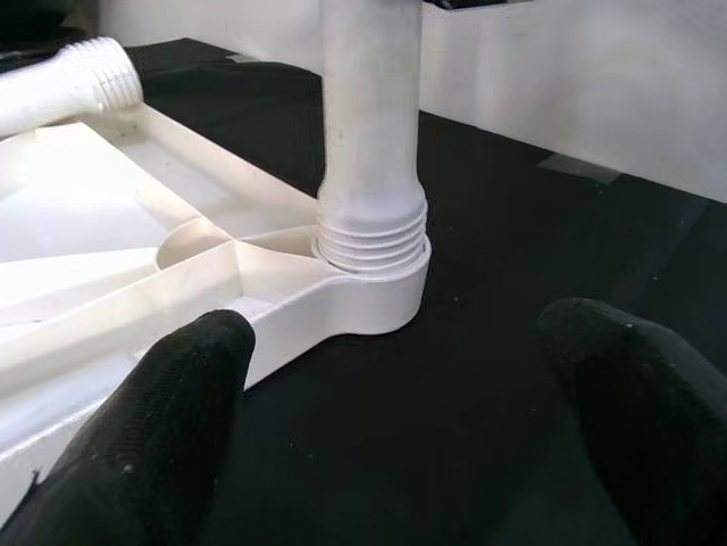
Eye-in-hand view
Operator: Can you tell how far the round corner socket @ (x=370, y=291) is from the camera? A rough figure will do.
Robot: 9 inches.
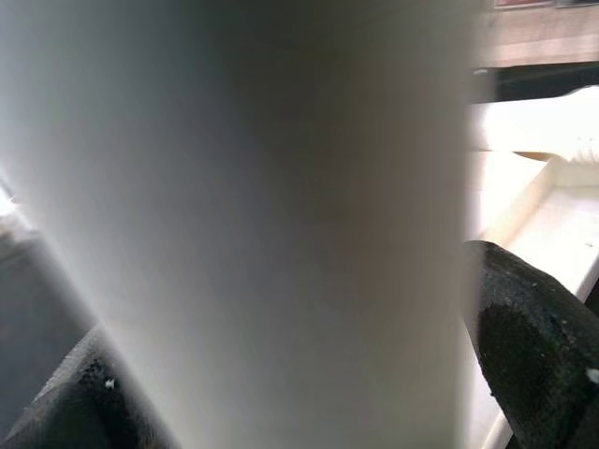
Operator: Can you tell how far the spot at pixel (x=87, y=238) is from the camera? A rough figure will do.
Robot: 3 inches.
